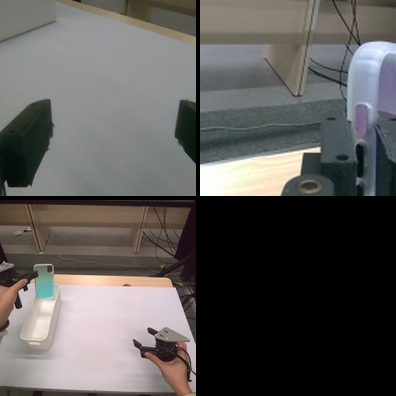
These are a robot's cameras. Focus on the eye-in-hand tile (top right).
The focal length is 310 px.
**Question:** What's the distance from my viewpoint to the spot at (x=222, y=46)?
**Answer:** 2.381 m.

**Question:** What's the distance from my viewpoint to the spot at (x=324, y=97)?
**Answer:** 1.951 m.

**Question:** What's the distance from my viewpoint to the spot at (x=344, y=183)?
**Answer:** 0.079 m.

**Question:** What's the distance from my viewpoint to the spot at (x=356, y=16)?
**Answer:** 1.747 m.

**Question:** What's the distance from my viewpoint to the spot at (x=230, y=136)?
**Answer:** 1.509 m.

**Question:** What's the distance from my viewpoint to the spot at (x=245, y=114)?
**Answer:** 1.679 m.

